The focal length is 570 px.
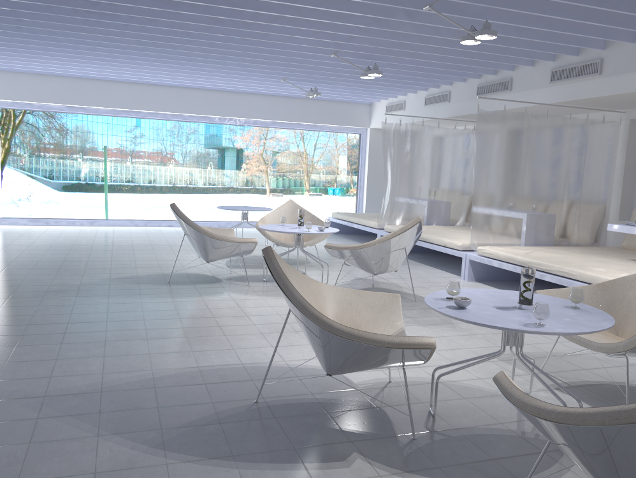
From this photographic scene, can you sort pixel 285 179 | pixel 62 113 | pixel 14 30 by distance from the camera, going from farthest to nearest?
1. pixel 285 179
2. pixel 62 113
3. pixel 14 30

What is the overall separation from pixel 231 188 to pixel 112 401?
9641 millimetres

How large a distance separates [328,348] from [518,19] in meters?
3.87

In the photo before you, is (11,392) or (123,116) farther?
(123,116)

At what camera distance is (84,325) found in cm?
383

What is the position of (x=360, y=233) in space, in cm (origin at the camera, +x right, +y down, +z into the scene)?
(79, -9, 1053)

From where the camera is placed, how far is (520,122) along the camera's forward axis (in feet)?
20.4

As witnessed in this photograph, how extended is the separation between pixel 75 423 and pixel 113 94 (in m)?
8.07

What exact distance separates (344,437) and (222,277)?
3562 mm

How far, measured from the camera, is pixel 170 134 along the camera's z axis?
453 inches

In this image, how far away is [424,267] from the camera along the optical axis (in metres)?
6.97

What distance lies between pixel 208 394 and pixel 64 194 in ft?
31.1

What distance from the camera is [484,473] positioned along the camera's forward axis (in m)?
2.16

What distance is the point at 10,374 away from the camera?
115 inches

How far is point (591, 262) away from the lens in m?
5.18

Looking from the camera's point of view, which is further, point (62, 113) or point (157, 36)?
point (62, 113)

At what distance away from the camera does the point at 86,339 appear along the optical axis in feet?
11.6

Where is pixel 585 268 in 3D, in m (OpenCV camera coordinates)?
(2.27, 0.25, 4.80)

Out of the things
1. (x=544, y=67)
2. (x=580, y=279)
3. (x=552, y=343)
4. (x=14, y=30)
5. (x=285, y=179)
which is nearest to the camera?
(x=552, y=343)

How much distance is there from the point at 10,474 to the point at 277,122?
9.07m

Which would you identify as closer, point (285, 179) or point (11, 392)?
point (11, 392)

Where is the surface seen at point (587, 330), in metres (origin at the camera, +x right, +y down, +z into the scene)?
(1.07, 0.37, 2.25)

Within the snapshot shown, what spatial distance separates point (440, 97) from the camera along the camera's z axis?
8.57m
